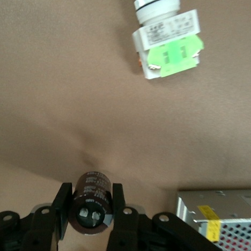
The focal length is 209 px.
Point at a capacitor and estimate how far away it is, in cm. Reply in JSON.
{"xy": [93, 199], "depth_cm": 13.6}
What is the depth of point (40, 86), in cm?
16.4
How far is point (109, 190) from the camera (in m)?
0.156
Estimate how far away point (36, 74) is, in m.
0.161
